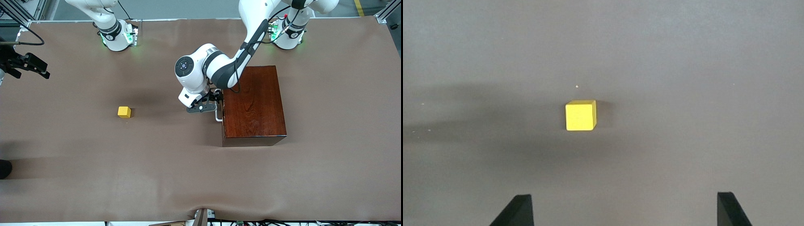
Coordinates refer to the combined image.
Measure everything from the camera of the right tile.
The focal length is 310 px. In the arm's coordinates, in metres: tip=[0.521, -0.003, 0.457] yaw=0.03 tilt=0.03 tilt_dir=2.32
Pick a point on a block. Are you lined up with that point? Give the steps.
Block: at (581, 115)
Where the gripper would land: (642, 92)
Offset right in the picture ≈ -0.109 m
Offset up in the picture ≈ -0.033 m
Picture right, in the arm's axes = (cos(yaw), sin(yaw)) = (cos(0.03), sin(0.03)) = (1.000, 0.030)
Picture up, in the arm's axes = (-sin(yaw), cos(yaw)) = (-0.030, 1.000)
Move = offset right × picture right + offset up × picture up = -0.109 × (1.000, 0.030) + (-0.033) × (-0.030, 1.000) = (-0.108, -0.036) m
Target = tip + move = (0.521, -0.003) + (-0.108, -0.036) = (0.413, -0.039) m
Distance to move = √((-0.108)² + (-0.036)²) = 0.114 m
Lined up (within 0.02 m)? 0.114 ≥ 0.02, so no
